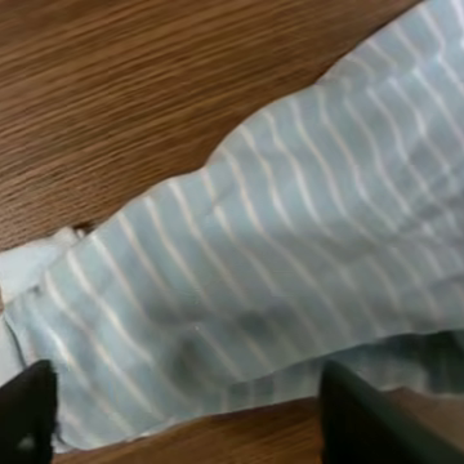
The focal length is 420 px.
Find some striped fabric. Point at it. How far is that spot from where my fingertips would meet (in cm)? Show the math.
Where the fingertips would meet: pixel (187, 381), depth ≈ 9.5 cm
Striped fabric: pixel (375, 240), depth ≈ 14.7 cm
Forward = object depth - fingertip depth = 14.7 - 9.5 = 5.2 cm
Right of the fingertips ≈ 6.6 cm
Down from the fingertips ≈ -3.1 cm
Total distance = √(forward² + right² + down²) = √(5.2² + 6.6² + (-3.1)²) = 9.0 cm
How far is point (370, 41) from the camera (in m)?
0.150
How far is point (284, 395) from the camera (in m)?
0.151
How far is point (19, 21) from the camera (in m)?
0.142
